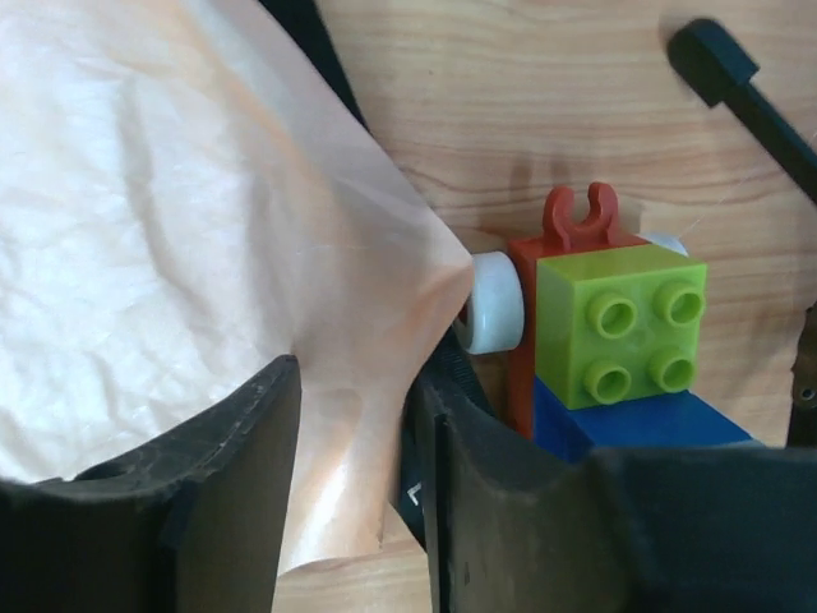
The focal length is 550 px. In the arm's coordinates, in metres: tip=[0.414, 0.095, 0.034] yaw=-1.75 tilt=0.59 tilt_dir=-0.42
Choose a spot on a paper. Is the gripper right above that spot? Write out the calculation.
Paper: at (137, 222)
Where the gripper would land: (355, 369)
Gap right in the picture ~ -0.054 m
Gap up in the picture ~ 0.040 m
Picture right, in the arm's axes = (cos(yaw), sin(yaw)) = (cos(-1.75), sin(-1.75)) = (-0.178, -0.984)
Picture up, in the arm's axes = (-sin(yaw), cos(yaw)) = (0.984, -0.178)
Move = gap right * picture right + gap up * picture up = -0.054 * (-0.178, -0.984) + 0.040 * (0.984, -0.178) = (0.049, 0.046) m
New position = tip + move = (0.414, 0.095) + (0.049, 0.046) = (0.463, 0.141) m
Length of the move = sqrt(0.049**2 + 0.046**2) = 0.067 m
Lined up (within 0.02 m)? 0.067 >= 0.02, so no
